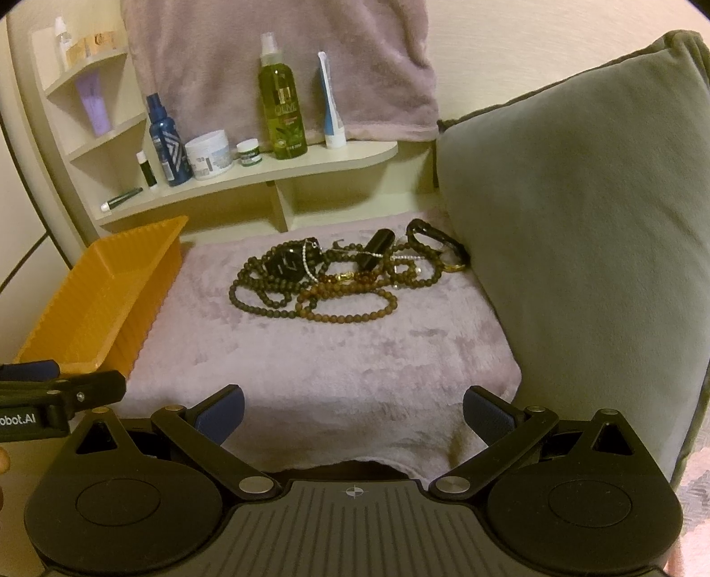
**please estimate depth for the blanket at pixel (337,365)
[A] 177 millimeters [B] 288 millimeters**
B

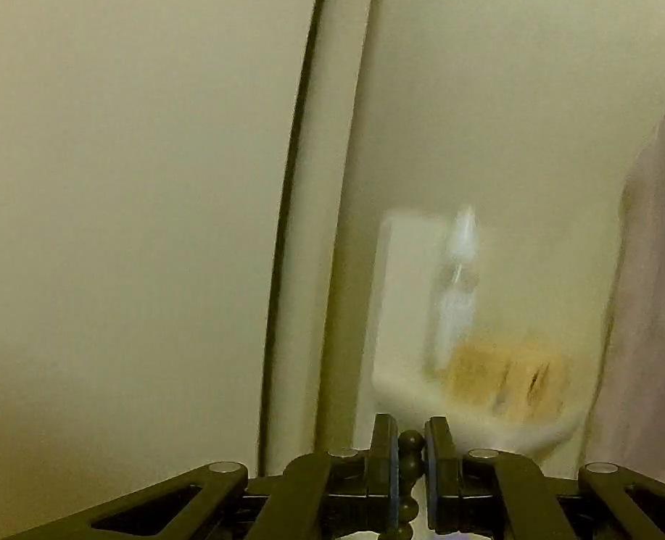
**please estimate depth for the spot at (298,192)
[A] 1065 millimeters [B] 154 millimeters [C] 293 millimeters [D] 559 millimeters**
D

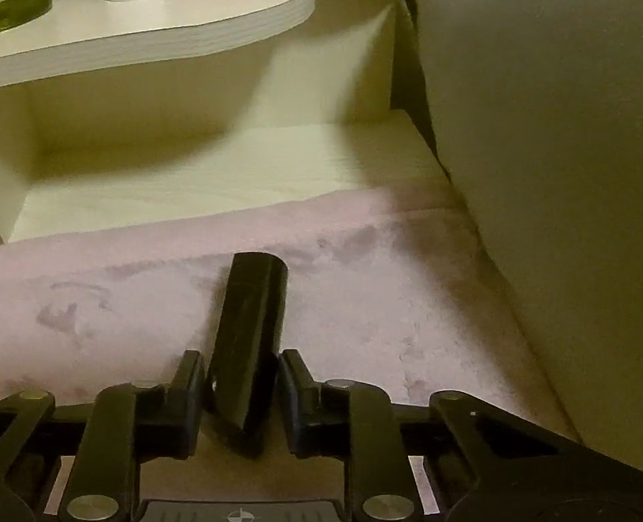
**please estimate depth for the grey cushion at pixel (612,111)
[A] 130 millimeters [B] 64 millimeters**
A

